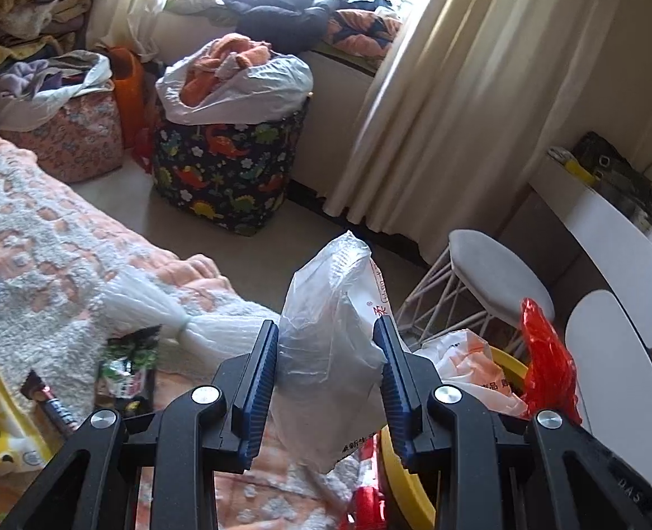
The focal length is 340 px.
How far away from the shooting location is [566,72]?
2.835ft

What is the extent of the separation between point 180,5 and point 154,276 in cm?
151.2

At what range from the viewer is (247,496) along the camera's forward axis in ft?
0.60

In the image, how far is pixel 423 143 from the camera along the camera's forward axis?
1.14 meters

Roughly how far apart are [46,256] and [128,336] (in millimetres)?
118

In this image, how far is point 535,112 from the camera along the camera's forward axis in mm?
952

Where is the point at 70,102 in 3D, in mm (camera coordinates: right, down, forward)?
(-866, -539, 830)

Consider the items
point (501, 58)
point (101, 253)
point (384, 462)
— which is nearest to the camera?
point (384, 462)

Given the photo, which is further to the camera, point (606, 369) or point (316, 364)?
point (606, 369)

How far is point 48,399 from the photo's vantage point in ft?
0.50

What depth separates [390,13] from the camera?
42.59 inches

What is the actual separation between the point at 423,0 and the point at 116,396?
1.24 meters

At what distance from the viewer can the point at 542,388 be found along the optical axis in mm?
178

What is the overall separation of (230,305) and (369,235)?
3.927ft

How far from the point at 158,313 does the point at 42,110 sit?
105.9 centimetres

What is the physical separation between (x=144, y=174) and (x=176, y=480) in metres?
1.45

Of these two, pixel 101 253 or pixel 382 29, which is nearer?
pixel 101 253

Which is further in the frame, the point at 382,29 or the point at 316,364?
the point at 382,29

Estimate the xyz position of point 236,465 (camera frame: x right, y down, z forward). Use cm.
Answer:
(-2.0, 4.5, 6.6)

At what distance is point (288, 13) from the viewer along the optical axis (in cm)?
104.9

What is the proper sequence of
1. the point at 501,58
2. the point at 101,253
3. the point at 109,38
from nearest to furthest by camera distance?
the point at 101,253 < the point at 501,58 < the point at 109,38

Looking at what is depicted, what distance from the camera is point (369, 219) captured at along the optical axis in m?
1.35

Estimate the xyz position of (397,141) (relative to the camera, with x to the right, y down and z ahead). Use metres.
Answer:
(0.252, -0.428, 1.134)
